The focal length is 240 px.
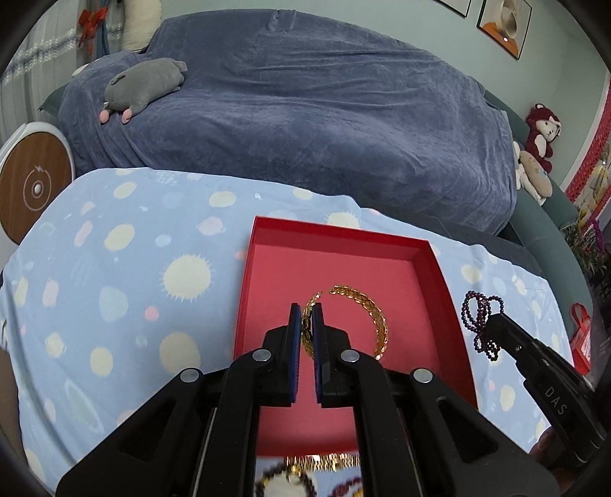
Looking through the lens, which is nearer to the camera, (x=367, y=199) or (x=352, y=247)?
(x=352, y=247)

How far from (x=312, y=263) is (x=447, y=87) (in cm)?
142.6

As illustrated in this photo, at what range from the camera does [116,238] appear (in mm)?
258

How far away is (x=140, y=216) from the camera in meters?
0.293

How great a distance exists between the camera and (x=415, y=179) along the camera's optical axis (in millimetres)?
804

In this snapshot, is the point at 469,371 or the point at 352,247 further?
the point at 352,247

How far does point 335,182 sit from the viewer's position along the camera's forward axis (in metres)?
0.802

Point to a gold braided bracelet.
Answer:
(376, 319)

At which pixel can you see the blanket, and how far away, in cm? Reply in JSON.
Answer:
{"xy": [305, 107], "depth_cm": 83.5}

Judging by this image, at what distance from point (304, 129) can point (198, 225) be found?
577 mm

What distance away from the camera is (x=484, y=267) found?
357mm

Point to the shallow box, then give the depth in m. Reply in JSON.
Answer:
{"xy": [343, 233], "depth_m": 0.291}

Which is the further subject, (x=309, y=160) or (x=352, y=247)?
(x=309, y=160)

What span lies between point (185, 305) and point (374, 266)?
24.6 centimetres

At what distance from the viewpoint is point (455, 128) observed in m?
0.954

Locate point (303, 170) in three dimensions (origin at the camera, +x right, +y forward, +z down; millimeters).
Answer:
(-7, 765, -264)

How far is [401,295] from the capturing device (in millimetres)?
294

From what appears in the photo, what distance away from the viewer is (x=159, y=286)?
0.234 metres

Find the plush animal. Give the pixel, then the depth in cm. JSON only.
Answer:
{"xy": [143, 82], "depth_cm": 59.8}

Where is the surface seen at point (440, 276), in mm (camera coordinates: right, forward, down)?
(174, 269, 37)

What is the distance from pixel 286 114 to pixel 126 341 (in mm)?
827

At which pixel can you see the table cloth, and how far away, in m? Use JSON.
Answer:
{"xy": [114, 275], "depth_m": 0.224}
